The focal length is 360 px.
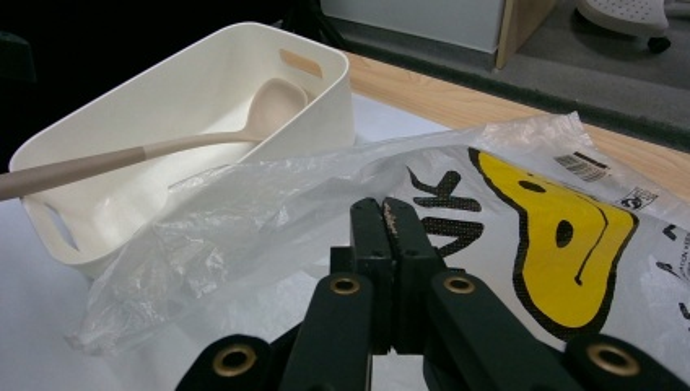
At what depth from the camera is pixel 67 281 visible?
33.4 cm

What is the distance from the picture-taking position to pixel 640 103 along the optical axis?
117.0 cm

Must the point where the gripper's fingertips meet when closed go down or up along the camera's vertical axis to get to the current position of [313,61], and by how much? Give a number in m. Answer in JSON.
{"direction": "up", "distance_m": 0.144}

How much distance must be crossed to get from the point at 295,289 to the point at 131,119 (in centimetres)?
26.1

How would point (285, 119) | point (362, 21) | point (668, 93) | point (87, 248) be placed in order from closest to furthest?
point (87, 248) → point (285, 119) → point (668, 93) → point (362, 21)

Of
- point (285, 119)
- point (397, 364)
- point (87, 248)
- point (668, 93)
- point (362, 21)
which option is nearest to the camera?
point (397, 364)

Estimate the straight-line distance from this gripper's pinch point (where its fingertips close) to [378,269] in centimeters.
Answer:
3.6

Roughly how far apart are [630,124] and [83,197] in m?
1.425

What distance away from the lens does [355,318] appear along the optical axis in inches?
2.40

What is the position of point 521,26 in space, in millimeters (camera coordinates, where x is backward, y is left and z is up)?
(-1392, -702, 667)

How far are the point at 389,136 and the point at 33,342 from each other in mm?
376

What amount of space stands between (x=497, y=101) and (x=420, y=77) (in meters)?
0.107

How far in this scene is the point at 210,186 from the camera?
0.243 metres

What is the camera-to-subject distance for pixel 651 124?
110.7cm

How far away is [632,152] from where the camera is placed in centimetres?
34.0

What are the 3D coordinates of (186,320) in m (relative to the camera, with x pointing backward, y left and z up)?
(-0.286, 0.128, -0.102)

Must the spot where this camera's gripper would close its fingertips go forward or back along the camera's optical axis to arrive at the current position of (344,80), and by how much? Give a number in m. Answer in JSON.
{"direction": "forward", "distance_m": 0.191}

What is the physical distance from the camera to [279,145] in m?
0.279

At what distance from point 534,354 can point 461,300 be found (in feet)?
0.048

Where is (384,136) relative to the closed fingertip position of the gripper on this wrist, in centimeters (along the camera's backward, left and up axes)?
(-27.4, -3.5, 7.1)

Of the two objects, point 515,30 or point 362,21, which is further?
point 362,21

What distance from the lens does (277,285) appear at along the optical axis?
291 millimetres

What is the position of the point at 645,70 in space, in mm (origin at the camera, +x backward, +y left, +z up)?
(-1264, -1082, 447)

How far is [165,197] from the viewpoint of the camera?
378mm

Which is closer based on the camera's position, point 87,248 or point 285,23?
point 87,248

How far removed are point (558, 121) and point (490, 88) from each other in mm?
1123
